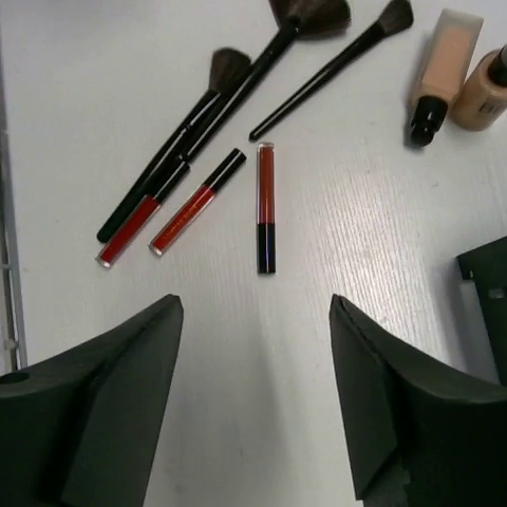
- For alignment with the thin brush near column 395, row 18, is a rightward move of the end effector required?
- Yes.
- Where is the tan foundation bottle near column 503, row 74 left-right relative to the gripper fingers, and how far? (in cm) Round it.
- Right by 16 centimeters.
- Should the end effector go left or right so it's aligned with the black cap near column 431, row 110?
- Right.
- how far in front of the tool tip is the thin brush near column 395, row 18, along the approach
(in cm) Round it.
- 28 centimeters.
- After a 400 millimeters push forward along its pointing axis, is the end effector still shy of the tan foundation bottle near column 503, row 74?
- No.
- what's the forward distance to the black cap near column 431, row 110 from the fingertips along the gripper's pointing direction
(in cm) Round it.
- 20 centimeters.
